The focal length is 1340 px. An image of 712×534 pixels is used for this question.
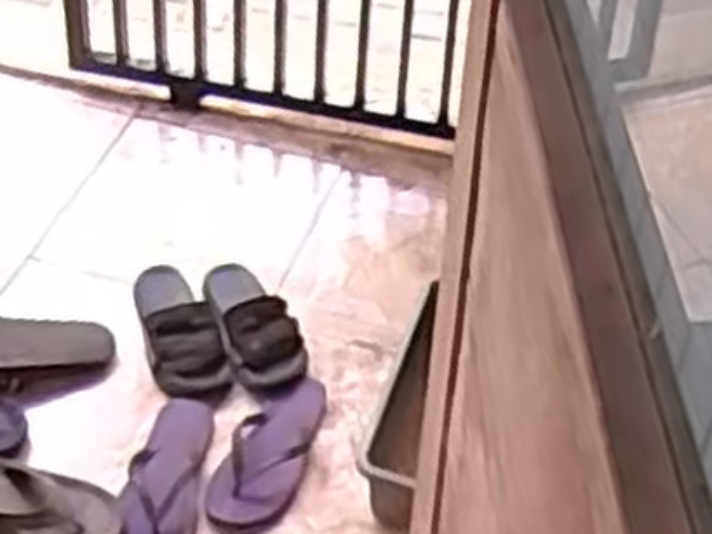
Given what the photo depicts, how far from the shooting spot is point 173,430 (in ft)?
6.31

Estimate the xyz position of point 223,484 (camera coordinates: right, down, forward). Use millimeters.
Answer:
(-180, 293, 1876)

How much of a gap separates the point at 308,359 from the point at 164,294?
0.28 m

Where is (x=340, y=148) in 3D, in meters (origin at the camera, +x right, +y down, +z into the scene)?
(-0.028, -0.218, 2.424)

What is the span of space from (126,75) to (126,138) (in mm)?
172

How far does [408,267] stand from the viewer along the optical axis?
229.4 cm

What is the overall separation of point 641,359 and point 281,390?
1485mm

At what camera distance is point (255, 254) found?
7.593 feet

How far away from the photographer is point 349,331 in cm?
214.0

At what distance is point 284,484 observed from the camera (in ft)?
6.14

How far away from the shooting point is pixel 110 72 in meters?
2.55

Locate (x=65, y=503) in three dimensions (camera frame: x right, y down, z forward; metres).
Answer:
(-0.383, 0.307, 1.814)

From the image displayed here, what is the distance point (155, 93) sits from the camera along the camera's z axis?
2534 mm

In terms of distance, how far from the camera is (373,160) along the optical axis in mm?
2376

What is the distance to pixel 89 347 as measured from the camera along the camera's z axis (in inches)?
79.47
